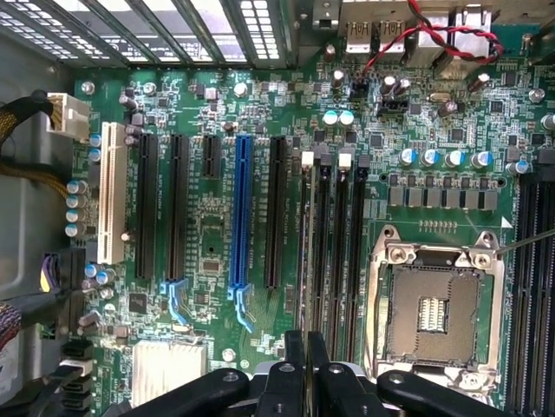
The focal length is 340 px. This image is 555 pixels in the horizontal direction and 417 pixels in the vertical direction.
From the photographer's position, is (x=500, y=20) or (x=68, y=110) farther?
(x=68, y=110)

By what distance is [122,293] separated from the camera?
0.731 ft

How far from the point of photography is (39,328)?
0.187 metres

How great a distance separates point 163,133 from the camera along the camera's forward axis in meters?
0.217

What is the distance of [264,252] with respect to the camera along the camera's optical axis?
0.697 feet

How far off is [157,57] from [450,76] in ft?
0.564

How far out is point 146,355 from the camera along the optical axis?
0.692 ft

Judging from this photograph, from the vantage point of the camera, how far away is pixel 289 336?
129 millimetres

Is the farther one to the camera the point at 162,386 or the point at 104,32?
the point at 162,386

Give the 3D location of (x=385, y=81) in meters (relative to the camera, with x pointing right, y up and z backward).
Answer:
(0.061, 0.074, -0.192)

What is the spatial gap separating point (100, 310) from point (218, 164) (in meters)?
0.125

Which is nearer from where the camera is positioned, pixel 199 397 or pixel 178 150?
pixel 199 397

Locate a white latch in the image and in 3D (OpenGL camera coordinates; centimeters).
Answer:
(344, 160), at (3.7, 2.9, -18.7)

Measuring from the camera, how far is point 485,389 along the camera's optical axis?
0.196 metres

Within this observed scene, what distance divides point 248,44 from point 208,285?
0.469ft

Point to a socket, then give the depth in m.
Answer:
(431,307), 0.202 m

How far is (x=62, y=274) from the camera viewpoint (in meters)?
0.203

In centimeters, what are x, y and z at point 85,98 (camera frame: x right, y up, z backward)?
(-12.5, 7.5, -22.1)

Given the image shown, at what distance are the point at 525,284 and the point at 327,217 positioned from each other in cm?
11.9
